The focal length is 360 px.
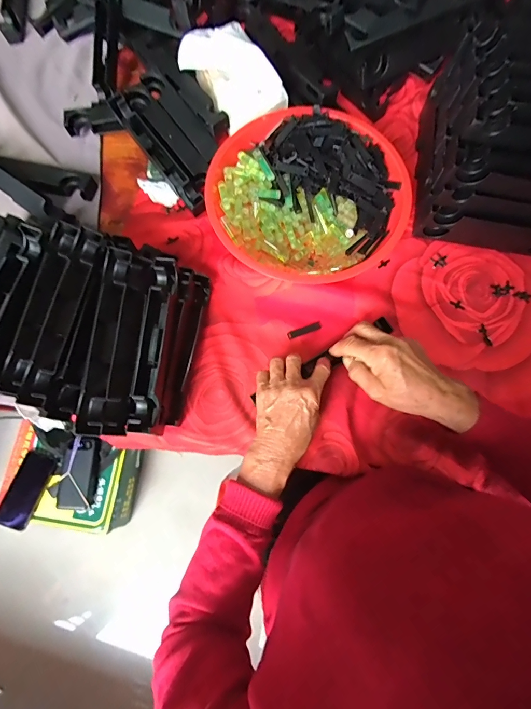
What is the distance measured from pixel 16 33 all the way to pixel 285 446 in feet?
2.704

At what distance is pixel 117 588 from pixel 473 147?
1300 mm

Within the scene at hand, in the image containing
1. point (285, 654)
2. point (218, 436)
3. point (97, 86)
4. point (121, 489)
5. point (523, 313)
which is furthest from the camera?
point (121, 489)

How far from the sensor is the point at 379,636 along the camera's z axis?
7.98 inches

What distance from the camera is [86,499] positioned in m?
0.825

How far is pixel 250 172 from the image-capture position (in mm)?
469

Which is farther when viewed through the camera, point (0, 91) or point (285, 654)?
point (0, 91)

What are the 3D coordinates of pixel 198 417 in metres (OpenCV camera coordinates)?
(-0.084, 0.079, 0.454)

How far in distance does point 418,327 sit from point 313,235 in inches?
7.44

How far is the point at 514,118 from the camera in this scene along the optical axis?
390 mm

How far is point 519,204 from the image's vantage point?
0.435m

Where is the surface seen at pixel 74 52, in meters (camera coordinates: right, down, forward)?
(-0.330, -0.522, 0.619)

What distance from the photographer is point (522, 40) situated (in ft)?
1.918

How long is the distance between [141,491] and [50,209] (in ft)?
2.427

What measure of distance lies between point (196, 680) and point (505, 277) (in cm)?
57.5

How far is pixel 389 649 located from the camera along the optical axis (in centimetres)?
19.4

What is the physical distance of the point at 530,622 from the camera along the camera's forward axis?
189mm

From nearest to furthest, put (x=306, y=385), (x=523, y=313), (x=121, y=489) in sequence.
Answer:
(x=306, y=385), (x=523, y=313), (x=121, y=489)

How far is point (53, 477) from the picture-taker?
86.4cm

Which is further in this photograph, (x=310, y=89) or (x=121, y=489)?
(x=121, y=489)

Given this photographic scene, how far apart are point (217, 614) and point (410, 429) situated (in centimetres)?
29.3

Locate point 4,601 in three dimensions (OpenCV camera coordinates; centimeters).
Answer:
(-69.9, 66.3, 96.2)

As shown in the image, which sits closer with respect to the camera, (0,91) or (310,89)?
(310,89)
